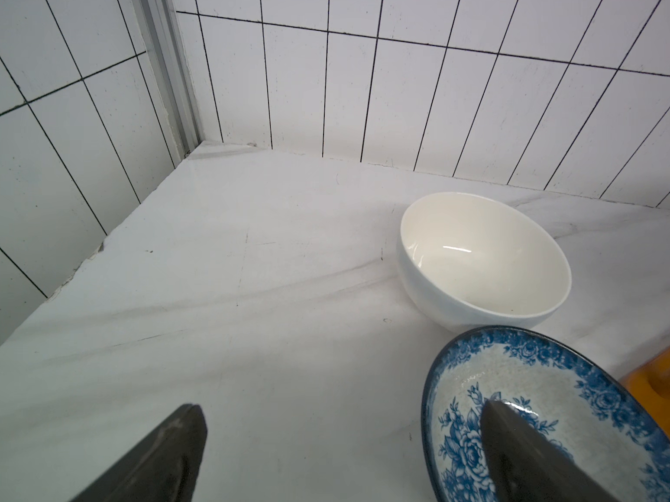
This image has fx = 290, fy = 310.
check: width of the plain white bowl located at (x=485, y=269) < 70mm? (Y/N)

N

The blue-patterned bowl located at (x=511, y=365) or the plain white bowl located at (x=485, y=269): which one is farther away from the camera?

the plain white bowl

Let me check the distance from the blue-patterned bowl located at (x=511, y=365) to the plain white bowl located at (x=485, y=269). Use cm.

9.5cm

